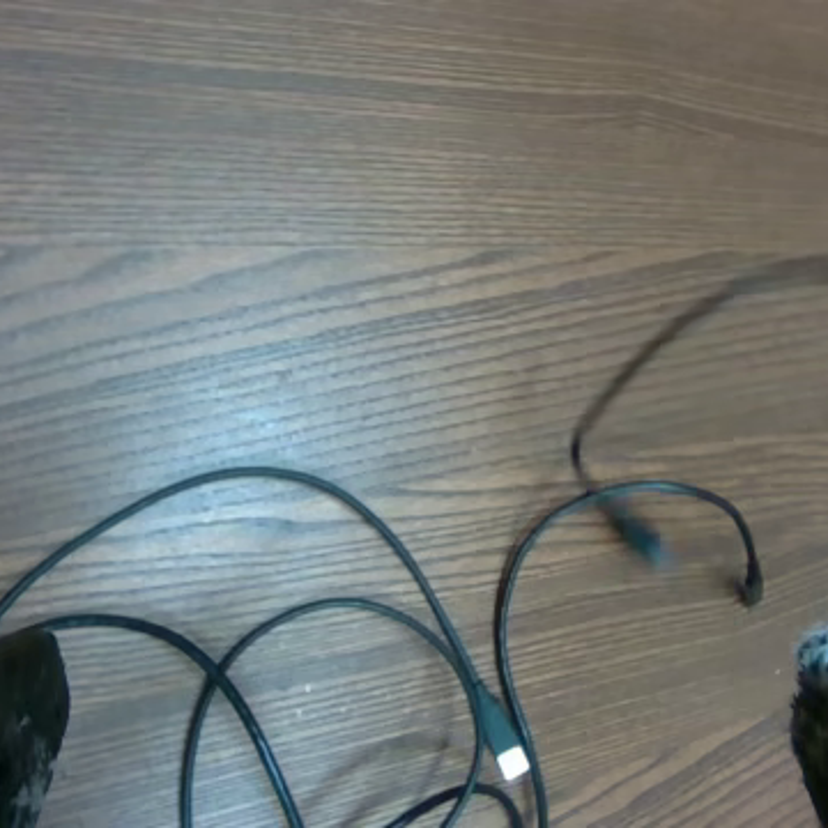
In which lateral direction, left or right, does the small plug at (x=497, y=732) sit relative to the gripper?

right

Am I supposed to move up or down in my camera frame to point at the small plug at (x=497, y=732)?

down

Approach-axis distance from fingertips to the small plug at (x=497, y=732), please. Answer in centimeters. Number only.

19

